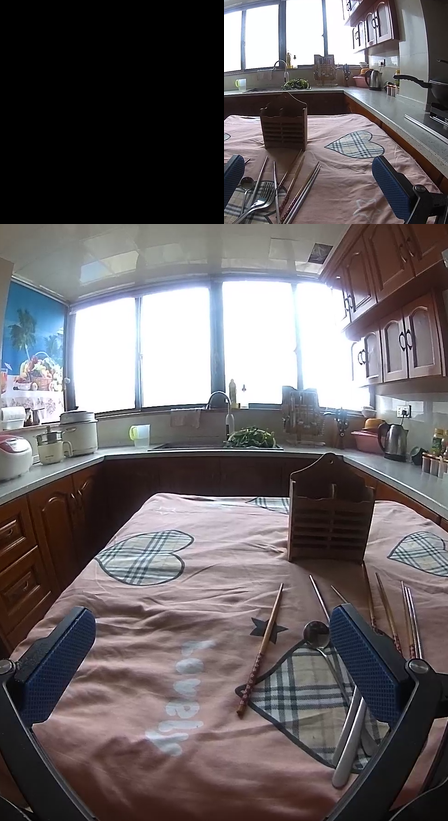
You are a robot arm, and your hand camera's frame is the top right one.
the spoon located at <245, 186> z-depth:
27.2 centimetres
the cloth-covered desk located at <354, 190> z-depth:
29.9 centimetres
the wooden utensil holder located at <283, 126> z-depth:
44.7 centimetres
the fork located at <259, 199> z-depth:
24.4 centimetres
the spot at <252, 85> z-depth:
193.0 centimetres
